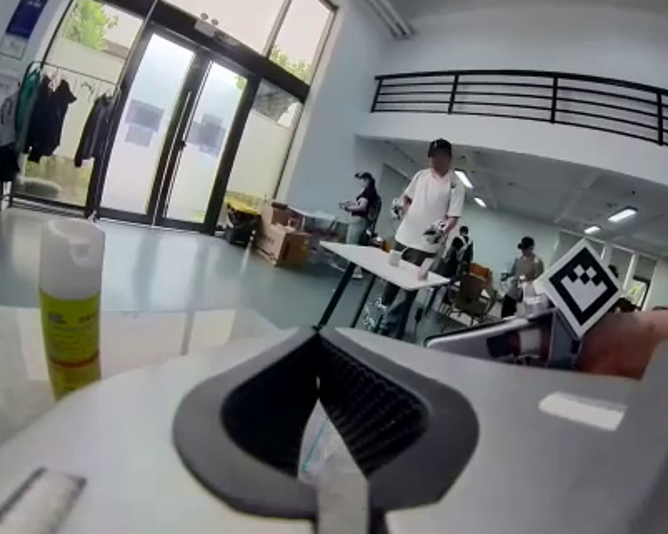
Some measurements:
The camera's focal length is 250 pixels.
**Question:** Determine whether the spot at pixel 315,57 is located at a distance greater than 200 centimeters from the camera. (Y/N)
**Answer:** Y

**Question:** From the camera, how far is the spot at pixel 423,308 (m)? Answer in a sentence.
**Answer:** The estimated depth of the spot at pixel 423,308 from the camera is 3.235 meters.

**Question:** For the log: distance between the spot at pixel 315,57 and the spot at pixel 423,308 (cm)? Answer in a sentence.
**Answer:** From the spot at pixel 315,57 to the spot at pixel 423,308 it is 420.4 centimeters.

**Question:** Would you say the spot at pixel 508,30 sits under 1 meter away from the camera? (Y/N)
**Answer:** N

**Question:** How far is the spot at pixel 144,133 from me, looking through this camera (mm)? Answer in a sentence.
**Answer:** From the lens, the spot at pixel 144,133 is about 2133 millimeters away.

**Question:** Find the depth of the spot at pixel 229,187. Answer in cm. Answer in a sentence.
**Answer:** The spot at pixel 229,187 sits 321.1 centimeters from the camera.

